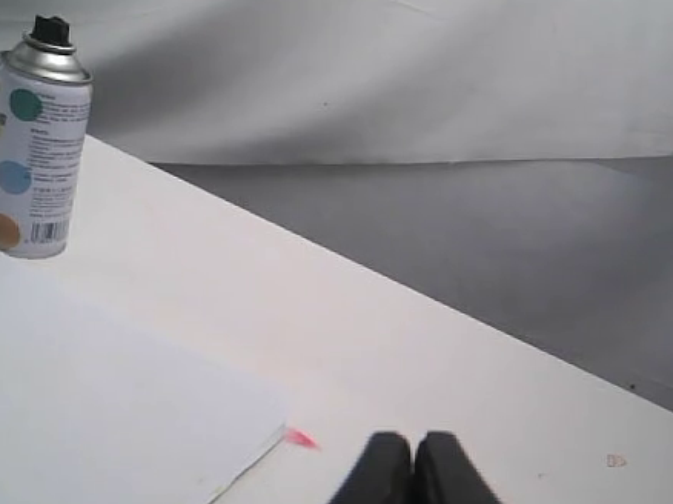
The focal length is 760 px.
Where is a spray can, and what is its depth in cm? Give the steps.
Pixel: (33, 148)
Edges: (21, 258), (50, 17)
Size in the image = √((50 - 21)² + (258 - 17)²) = 243 px
Real size ≈ 16.3 cm
Distance = focal length · real size / size in the image = 760 · 16.3 / 243 = 51.0 cm
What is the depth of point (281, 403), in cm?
49.0
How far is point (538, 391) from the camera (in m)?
0.63
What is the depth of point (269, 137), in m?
1.02
